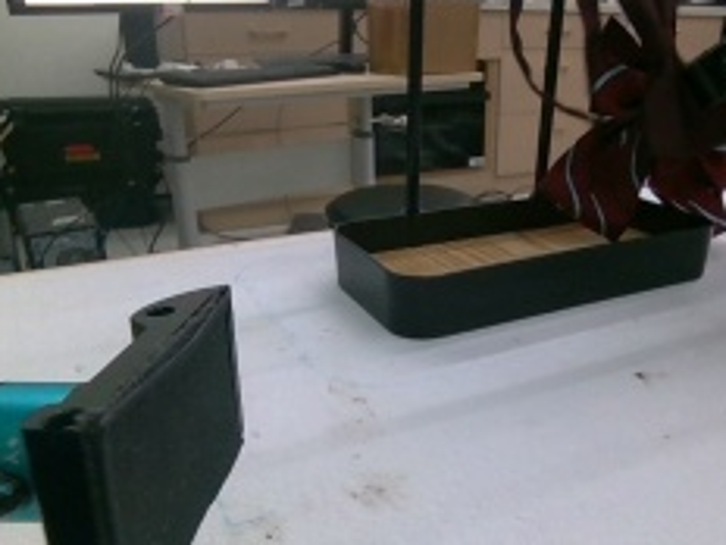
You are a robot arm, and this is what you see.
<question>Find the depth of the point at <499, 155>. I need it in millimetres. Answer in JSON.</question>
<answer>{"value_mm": 2458}</answer>
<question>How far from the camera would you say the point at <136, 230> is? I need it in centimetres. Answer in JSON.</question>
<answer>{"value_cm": 275.1}</answer>
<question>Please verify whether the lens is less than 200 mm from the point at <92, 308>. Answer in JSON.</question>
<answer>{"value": false}</answer>
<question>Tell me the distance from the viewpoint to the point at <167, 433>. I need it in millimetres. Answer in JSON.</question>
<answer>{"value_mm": 77}</answer>
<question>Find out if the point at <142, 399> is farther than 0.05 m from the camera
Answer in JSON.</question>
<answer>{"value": true}</answer>
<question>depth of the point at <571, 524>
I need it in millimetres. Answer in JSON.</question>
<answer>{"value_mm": 193}</answer>
